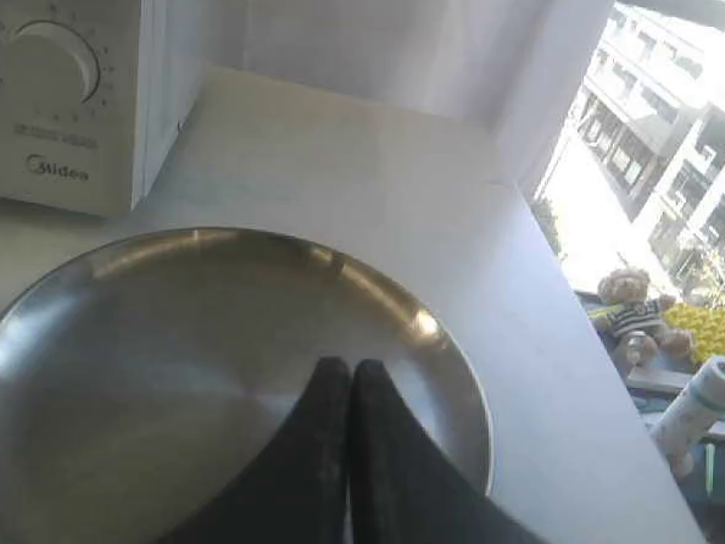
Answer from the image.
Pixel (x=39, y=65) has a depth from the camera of 30.5 cm.
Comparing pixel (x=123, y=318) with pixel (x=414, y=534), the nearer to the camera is pixel (x=414, y=534).
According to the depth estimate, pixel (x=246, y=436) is 27.6 cm from the camera.
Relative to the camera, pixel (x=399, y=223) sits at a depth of 46.8 cm.
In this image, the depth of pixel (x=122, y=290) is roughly 31.5 cm.
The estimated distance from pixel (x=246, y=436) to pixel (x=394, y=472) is 21.1 cm.
